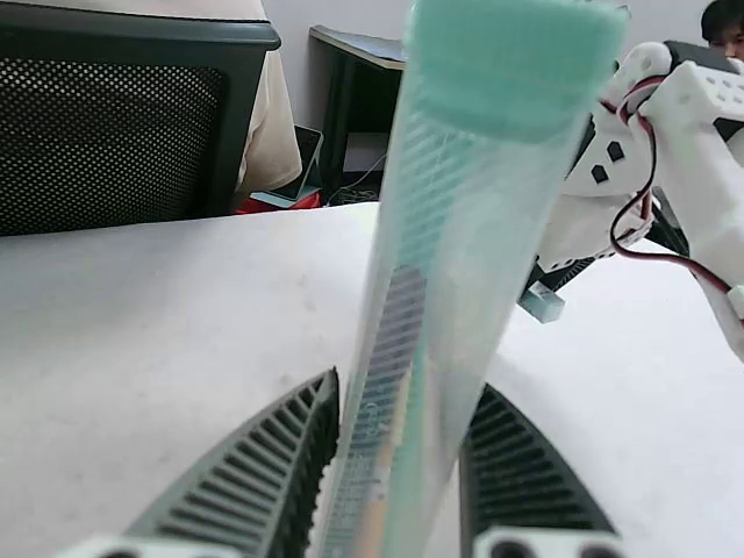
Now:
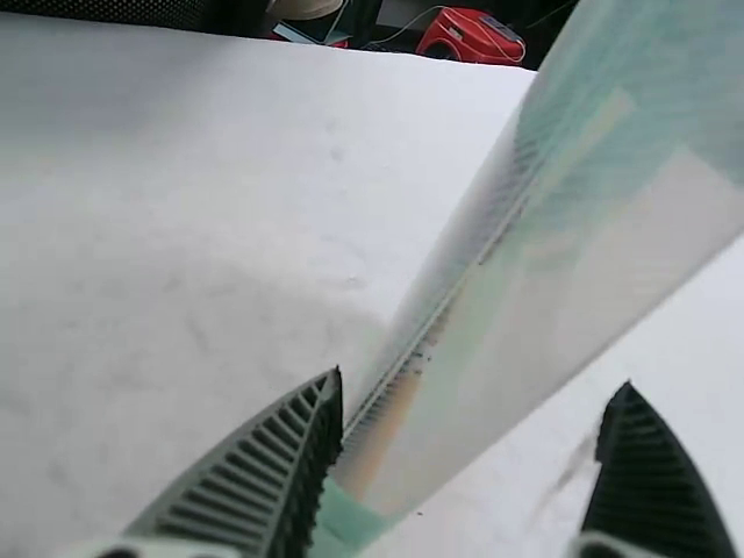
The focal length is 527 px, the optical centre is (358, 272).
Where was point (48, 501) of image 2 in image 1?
out of view
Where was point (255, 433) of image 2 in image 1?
on the gripper
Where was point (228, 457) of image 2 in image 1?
on the gripper
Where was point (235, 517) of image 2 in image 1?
on the gripper
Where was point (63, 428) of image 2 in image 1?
out of view
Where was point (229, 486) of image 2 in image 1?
on the gripper
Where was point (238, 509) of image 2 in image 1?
on the gripper
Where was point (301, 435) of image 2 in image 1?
on the gripper
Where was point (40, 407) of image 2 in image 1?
out of view
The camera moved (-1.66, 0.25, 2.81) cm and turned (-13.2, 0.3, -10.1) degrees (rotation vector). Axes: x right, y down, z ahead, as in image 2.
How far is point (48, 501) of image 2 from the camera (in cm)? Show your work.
In image 1: out of view, so can't triangulate
Estimated depth ≈ 14.8 cm
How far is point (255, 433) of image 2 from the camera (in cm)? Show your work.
In image 1: it moves with the camera, so can't triangulate
Estimated depth ≈ 10.1 cm
